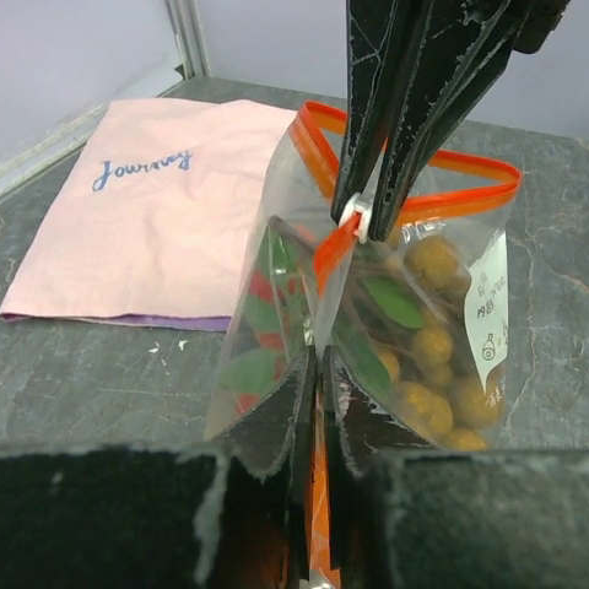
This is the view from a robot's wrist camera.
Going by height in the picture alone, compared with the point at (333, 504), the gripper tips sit higher.
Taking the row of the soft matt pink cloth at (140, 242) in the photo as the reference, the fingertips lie below it.
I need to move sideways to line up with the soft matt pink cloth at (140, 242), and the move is 18.7 centimeters left.
